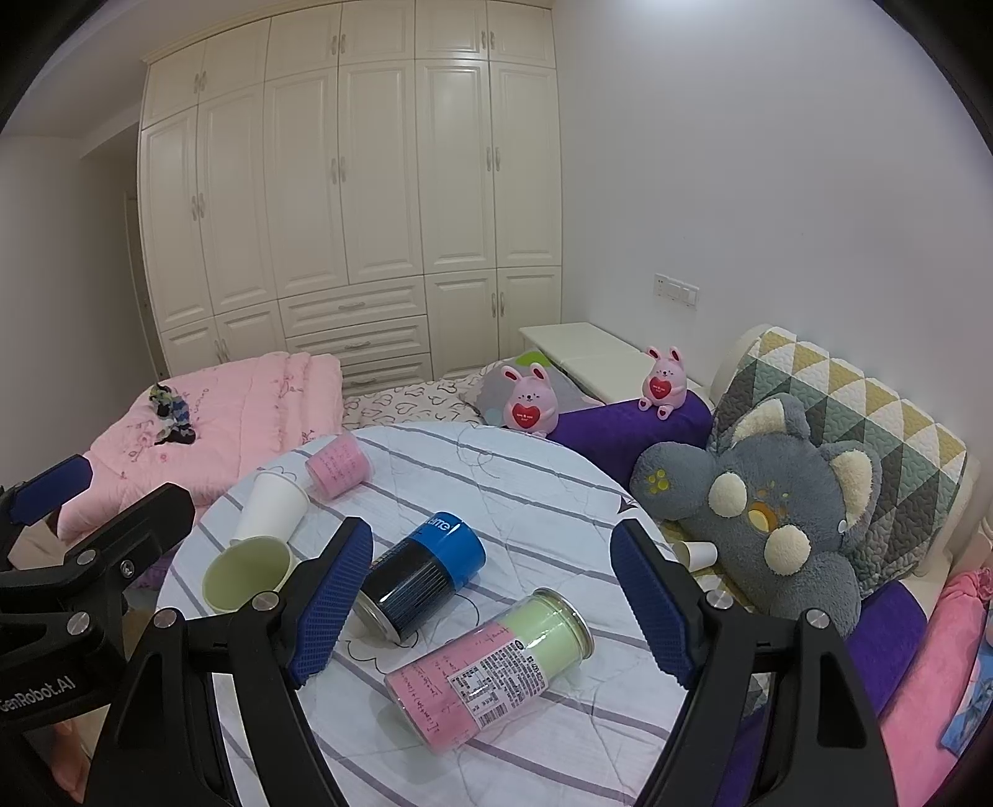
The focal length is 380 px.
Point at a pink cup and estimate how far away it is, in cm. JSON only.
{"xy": [339, 466], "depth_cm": 41.9}
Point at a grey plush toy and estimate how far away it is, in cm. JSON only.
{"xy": [784, 508], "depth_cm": 54.2}
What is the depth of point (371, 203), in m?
1.608
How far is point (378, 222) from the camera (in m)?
1.671
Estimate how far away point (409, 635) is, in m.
0.267
